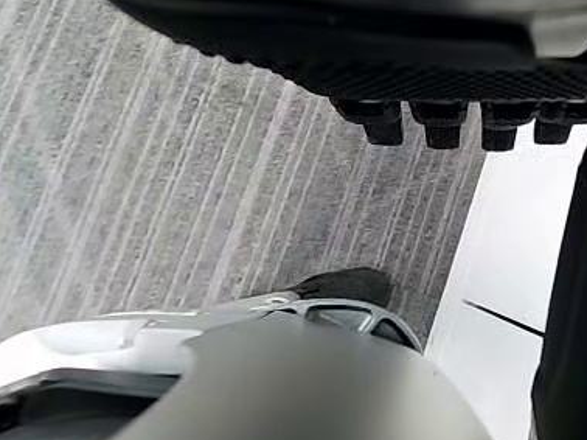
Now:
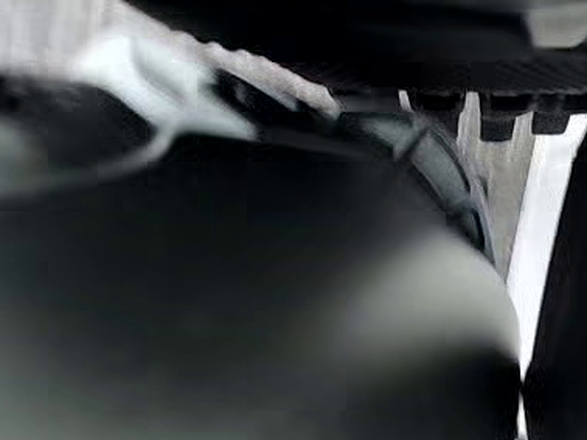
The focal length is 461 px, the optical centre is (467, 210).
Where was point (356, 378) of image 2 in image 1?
out of view
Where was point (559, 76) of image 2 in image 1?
on the gripper
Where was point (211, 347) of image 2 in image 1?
out of view
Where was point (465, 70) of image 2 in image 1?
on the gripper
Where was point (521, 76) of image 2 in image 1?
on the gripper
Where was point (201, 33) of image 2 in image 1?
on the gripper
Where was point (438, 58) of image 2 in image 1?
on the gripper
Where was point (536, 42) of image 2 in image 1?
on the gripper
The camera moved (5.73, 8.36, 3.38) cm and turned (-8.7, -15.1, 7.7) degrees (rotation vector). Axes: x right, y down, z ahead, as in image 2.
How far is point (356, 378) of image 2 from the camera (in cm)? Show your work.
Match in image 1: out of view, so can't triangulate
Depth ≈ 6.3 cm
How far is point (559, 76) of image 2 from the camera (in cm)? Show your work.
Match in image 1: it moves with the camera, so can't triangulate
Depth ≈ 6.1 cm
